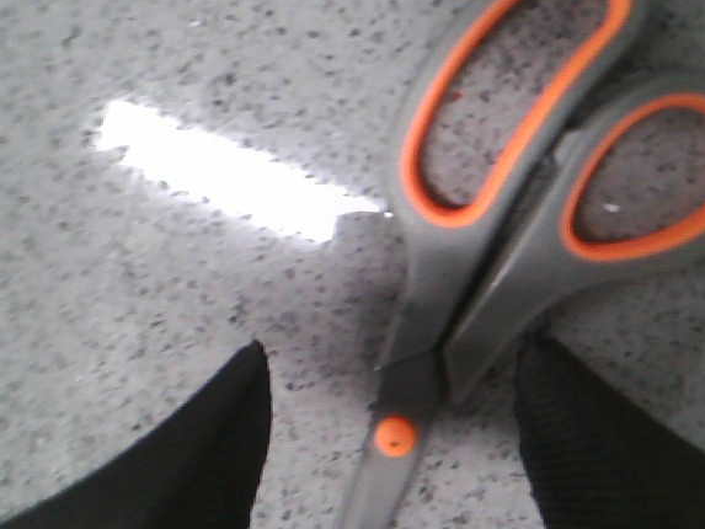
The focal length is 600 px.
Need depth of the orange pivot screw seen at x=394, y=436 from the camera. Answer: about 146 millimetres
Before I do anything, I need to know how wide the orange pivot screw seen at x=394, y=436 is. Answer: about 11 millimetres
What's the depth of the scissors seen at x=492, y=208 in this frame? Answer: about 136 millimetres
